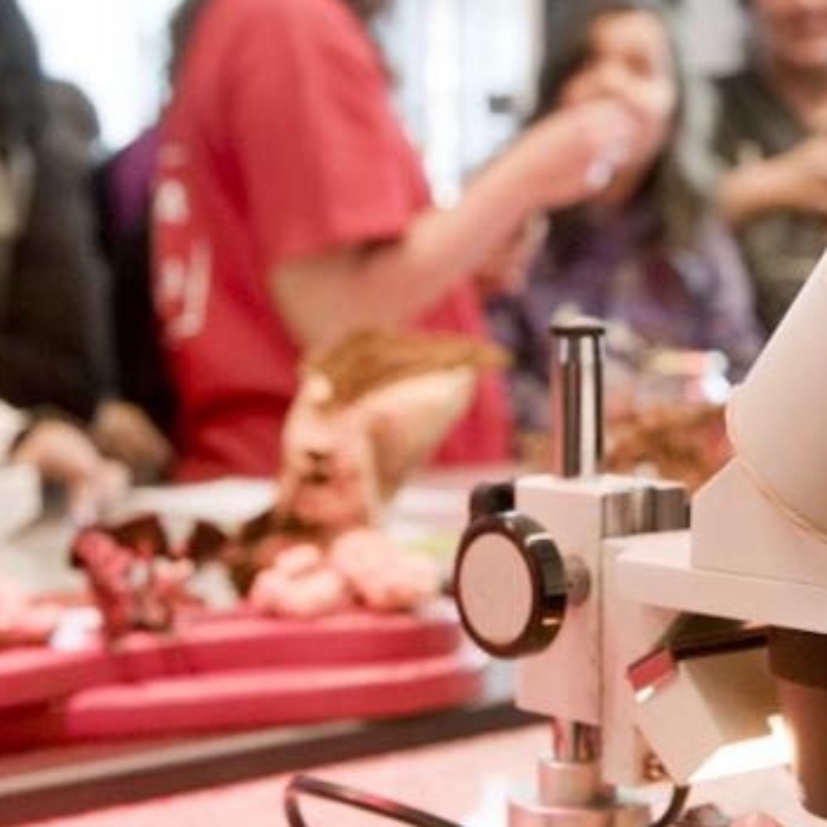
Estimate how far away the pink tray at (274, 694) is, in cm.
119.7
